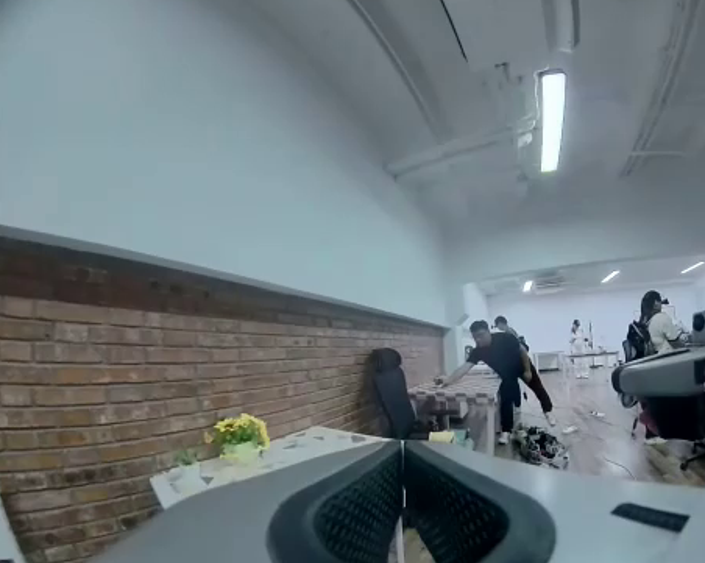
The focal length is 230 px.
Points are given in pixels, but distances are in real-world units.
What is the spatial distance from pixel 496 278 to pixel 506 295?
80.73 inches

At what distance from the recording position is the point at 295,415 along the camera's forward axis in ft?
3.298

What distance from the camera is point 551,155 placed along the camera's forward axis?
1.619 meters

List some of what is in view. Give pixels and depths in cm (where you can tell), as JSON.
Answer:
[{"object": "brick wall", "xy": [97, 381]}, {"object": "black office chair", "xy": [390, 384], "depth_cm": 145.3}, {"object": "white table", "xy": [275, 449], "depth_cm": 77.7}]

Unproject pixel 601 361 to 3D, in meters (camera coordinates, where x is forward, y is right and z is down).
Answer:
(2.911, 4.976, 1.398)

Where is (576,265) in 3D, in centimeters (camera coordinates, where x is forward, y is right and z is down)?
(210.9, 268.8, -32.6)

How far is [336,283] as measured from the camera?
1257mm

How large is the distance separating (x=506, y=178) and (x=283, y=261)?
268.9 centimetres

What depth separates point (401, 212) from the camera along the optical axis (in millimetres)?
2177

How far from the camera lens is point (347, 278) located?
52.61 inches

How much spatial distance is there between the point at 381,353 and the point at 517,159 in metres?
2.408

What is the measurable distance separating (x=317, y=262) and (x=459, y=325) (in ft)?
8.334

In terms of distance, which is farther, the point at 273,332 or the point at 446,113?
the point at 446,113

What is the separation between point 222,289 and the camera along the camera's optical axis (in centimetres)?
90.6

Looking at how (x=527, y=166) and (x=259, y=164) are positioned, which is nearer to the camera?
(x=259, y=164)

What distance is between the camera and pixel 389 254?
71.63 inches

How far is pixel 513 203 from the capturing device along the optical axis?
2.713 metres

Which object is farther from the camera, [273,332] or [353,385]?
[353,385]
